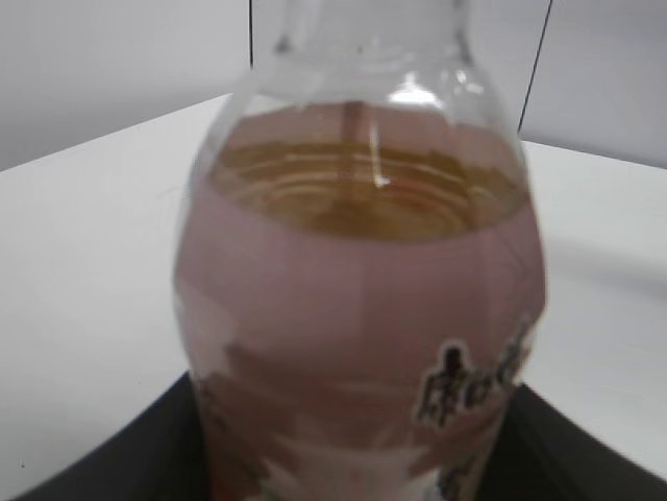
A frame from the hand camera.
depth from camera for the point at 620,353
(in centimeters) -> Approx. 30.1 centimeters.
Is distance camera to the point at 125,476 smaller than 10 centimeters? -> Yep.
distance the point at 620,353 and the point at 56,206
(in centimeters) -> Approx. 40.9 centimeters.
